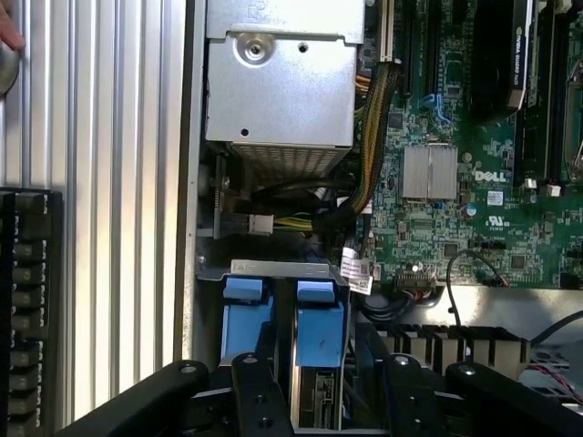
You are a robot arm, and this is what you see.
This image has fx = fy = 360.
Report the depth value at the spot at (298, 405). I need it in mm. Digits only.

170

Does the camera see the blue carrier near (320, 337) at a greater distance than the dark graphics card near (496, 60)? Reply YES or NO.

NO

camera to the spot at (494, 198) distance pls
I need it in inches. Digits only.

11.8

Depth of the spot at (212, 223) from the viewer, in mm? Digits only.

177

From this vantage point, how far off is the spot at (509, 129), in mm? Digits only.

299

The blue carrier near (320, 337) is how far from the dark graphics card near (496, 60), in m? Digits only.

0.225

